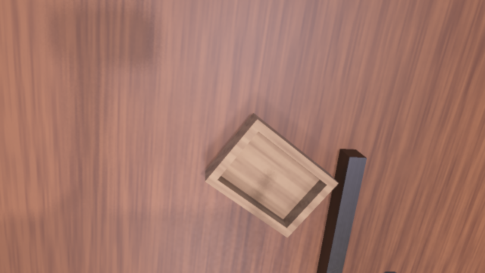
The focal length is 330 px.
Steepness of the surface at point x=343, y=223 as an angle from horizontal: 0°
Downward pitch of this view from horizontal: 71°
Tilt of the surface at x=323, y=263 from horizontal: 90°
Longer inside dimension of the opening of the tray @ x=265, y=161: 66 millimetres
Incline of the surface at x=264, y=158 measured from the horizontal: 0°
